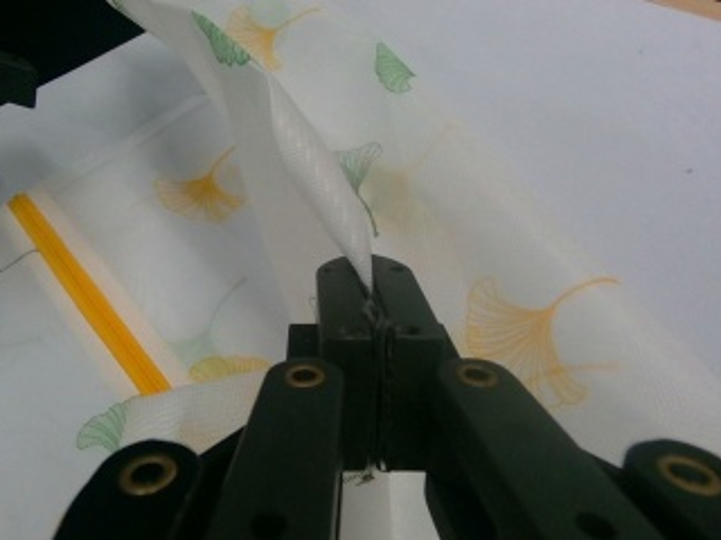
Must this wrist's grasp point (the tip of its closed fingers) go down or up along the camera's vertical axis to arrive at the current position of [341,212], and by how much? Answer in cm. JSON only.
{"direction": "up", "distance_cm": 2.2}

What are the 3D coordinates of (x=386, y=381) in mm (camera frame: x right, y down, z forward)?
(4, 19, 84)

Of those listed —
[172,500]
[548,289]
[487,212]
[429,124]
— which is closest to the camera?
[172,500]

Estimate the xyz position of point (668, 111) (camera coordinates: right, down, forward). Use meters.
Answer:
(0.163, -0.085, 0.274)

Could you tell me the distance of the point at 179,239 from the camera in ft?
0.776

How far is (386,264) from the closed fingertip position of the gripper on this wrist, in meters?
0.018

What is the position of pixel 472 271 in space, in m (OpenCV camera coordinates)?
(0.048, 0.000, 0.220)

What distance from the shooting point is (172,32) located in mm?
187

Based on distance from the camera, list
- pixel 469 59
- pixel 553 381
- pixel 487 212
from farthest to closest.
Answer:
1. pixel 469 59
2. pixel 487 212
3. pixel 553 381

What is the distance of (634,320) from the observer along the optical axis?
20.1 centimetres

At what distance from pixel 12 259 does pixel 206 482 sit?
9.42 inches

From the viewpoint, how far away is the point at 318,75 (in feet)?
1.017

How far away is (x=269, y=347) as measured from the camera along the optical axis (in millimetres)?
197

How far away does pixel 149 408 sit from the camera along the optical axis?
187 mm

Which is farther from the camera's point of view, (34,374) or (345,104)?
(345,104)

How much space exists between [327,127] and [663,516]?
255 mm

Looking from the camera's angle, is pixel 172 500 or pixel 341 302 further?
pixel 341 302

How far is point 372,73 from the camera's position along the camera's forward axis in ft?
1.010

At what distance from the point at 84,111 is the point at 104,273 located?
0.140 meters

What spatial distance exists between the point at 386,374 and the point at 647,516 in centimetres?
3.9

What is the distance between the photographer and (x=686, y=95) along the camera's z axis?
0.920 feet

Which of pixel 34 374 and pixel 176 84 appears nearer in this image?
pixel 34 374

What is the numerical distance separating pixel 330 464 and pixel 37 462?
0.179 meters

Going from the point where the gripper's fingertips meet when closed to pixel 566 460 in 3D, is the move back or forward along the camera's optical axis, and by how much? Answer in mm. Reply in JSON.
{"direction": "back", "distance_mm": 53}

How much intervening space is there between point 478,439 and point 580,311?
160 millimetres

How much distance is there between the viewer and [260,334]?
0.660 ft

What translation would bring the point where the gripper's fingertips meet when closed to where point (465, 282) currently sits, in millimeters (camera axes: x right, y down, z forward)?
(46, -1, 104)
